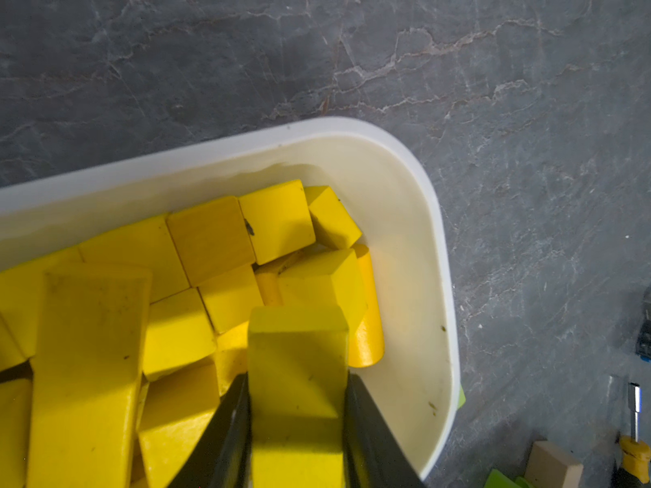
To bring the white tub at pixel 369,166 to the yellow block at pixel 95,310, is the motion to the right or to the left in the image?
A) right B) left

B) left

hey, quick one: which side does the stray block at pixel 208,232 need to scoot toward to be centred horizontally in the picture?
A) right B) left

A) right

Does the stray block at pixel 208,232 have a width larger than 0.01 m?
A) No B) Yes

B) Yes

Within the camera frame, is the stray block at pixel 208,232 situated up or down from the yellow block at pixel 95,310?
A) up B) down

A) up

